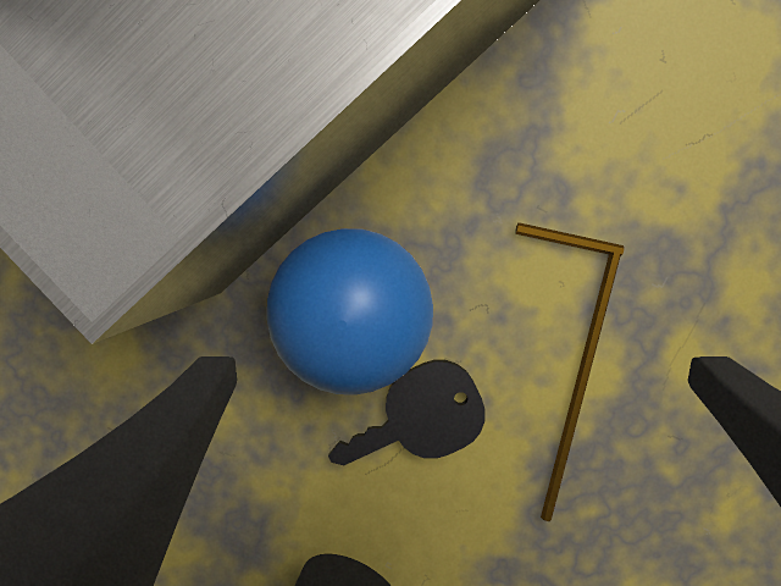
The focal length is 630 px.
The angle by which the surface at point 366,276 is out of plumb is 54 deg.
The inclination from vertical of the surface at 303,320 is 66 deg.
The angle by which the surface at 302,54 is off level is 0 deg.
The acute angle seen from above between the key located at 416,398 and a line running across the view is 26 deg.
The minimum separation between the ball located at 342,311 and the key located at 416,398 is 1.0 cm.
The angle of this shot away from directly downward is 7 deg.
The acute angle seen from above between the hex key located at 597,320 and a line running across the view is 78 deg.
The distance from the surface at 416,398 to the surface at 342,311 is 5.3 cm.
